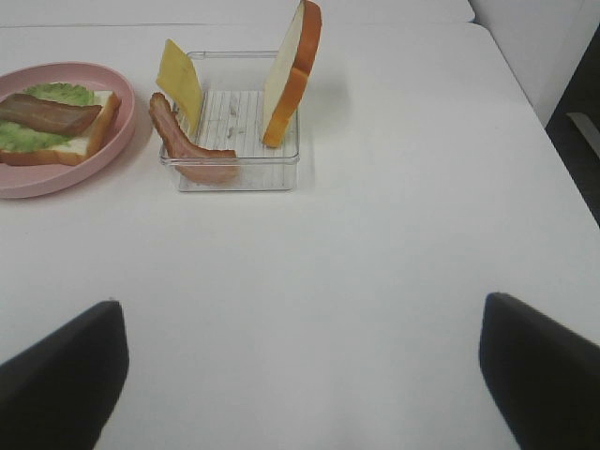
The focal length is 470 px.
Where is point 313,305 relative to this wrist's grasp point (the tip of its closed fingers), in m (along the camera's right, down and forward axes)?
(0.011, 0.050, 0.273)

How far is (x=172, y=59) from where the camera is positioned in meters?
0.508

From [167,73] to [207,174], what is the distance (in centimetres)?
12.2

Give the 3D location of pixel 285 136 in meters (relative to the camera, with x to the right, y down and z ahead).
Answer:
(-0.016, -0.081, 0.525)

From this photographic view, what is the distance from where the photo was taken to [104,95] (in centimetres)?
54.2

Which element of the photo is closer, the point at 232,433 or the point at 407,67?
the point at 232,433

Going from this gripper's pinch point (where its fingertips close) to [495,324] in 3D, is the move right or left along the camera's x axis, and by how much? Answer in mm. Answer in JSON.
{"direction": "right", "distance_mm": 46}

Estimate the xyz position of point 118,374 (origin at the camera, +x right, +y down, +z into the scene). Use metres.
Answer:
(-0.044, 0.040, 0.114)

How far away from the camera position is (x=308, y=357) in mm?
363

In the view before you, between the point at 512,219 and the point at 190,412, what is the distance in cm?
33.4

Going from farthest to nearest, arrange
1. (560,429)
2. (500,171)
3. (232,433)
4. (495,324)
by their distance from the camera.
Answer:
1. (500,171)
2. (232,433)
3. (495,324)
4. (560,429)

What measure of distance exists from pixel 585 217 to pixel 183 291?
38.4cm

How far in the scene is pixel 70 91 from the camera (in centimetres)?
54.2

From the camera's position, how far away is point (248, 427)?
33.0 centimetres

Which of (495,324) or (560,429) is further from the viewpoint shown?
(495,324)

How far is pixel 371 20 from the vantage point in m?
0.704

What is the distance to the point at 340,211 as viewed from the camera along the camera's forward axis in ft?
1.515

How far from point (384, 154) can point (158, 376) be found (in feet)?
1.038

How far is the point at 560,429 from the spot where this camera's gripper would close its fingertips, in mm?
59

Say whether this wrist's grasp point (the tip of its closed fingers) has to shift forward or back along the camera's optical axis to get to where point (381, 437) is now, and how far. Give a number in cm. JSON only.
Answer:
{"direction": "forward", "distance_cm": 20.5}

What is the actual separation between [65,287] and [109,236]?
0.059m

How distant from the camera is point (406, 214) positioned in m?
0.459

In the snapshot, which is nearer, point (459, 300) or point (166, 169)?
point (459, 300)

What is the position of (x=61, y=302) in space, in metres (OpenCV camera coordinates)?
(-0.200, 0.079, 0.397)

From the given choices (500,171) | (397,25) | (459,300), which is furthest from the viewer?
(397,25)

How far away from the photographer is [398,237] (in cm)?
44.0

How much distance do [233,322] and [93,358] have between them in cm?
28.8
